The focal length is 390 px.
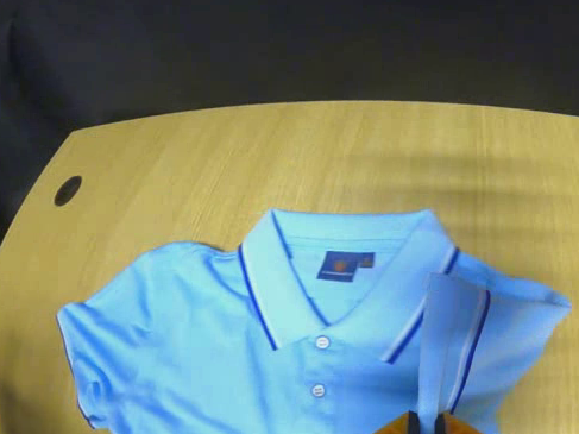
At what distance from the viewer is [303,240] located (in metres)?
0.309

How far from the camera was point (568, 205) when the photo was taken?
0.259 metres

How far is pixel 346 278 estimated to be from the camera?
0.908 ft

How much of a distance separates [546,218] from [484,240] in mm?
61

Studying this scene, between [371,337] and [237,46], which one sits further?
[237,46]

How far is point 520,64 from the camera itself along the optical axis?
0.943 ft

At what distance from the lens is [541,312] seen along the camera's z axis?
0.622 feet

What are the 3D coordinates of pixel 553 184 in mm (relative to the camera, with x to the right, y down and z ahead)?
(228, -38, 277)

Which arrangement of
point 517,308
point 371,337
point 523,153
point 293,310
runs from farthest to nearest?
point 523,153
point 293,310
point 371,337
point 517,308

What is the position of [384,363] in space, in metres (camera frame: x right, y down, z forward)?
(0.057, 0.108, 0.226)

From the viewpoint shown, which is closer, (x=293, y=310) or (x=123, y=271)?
(x=293, y=310)

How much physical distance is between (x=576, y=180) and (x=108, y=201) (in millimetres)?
509

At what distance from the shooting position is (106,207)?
1.418 ft

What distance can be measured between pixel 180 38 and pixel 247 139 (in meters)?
0.161

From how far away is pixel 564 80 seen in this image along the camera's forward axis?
0.280 metres

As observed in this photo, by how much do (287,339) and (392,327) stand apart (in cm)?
7.6

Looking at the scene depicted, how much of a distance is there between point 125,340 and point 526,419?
318 millimetres

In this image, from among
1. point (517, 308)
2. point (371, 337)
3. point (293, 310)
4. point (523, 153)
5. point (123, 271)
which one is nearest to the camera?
point (517, 308)

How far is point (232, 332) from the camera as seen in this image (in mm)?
277

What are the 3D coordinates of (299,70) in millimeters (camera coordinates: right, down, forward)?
(-1, -179, 393)

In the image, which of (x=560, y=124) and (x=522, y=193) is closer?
(x=522, y=193)

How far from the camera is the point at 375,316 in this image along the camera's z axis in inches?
9.74

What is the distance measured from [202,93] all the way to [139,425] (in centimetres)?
41.5
